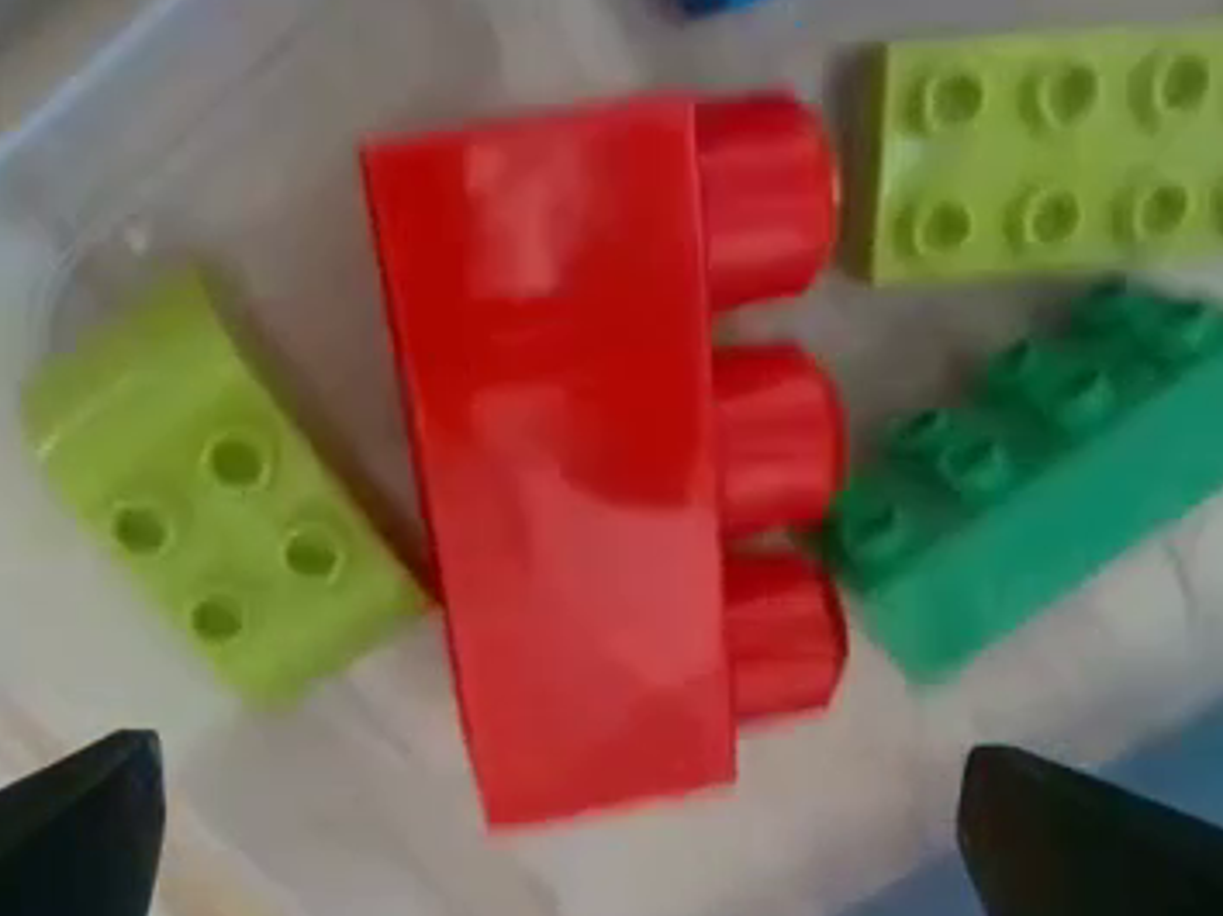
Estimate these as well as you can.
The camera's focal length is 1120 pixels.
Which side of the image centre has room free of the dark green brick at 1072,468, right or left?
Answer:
left
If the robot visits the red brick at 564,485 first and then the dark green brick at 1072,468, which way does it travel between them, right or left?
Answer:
right
